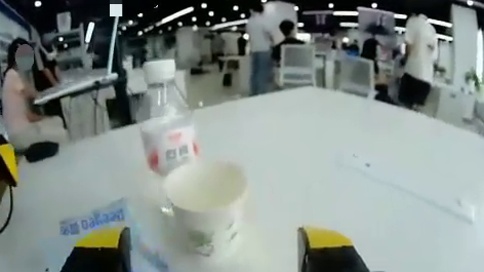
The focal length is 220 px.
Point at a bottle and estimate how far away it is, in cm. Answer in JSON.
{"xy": [164, 118], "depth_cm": 20.6}
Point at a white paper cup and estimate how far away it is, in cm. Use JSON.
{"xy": [205, 191], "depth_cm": 18.0}
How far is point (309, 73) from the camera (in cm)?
253.4
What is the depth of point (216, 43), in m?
4.868
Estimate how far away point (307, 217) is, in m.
0.225
